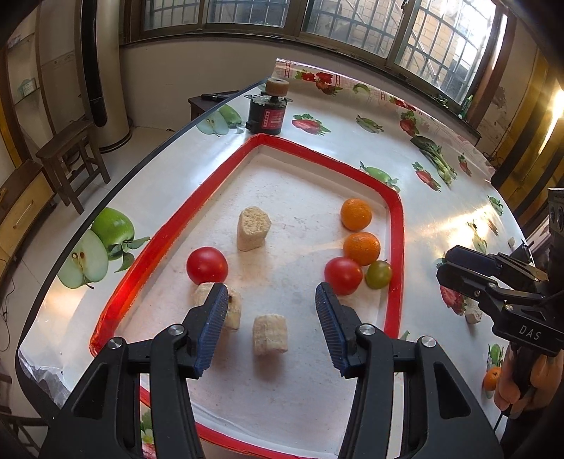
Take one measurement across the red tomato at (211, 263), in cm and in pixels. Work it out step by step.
Physical span ≈ 3.1 cm
Endpoints: (186, 267), (227, 262)
Span in the image = √((227 − 186)² + (267 − 262)²) = 41 px
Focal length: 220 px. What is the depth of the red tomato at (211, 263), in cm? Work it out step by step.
Distance from the camera = focal length × physical span / span in the image = 220 × 3.1 / 41 = 16.6 cm
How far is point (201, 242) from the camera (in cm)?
19.2
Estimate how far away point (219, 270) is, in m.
0.155
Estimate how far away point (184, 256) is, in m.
0.180
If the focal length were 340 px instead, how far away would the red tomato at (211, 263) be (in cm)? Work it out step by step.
Distance from the camera = focal length × physical span / span in the image = 340 × 3.1 / 41 = 25.7 cm
